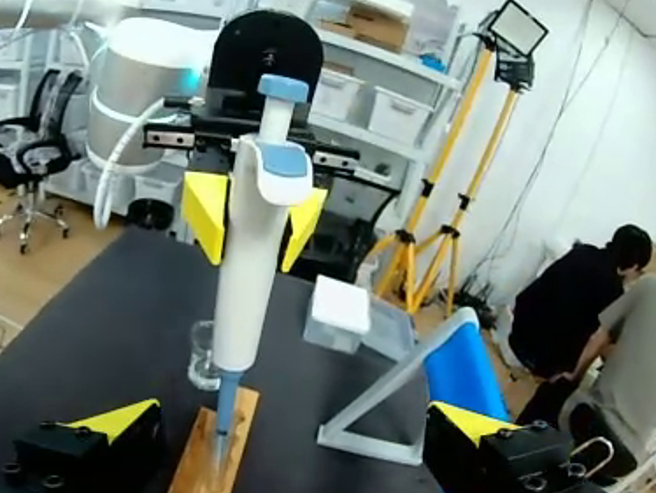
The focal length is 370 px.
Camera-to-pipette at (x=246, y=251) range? around 148 mm
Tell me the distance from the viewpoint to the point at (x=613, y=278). around 1200 mm
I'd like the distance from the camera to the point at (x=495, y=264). around 2582 mm
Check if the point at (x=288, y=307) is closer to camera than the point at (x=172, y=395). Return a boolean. false
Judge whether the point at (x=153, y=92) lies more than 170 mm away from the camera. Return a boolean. true
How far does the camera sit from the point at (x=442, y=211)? around 2407 mm
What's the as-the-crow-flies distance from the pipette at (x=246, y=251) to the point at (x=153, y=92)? around 262 mm
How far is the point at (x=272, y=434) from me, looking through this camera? around 457 mm
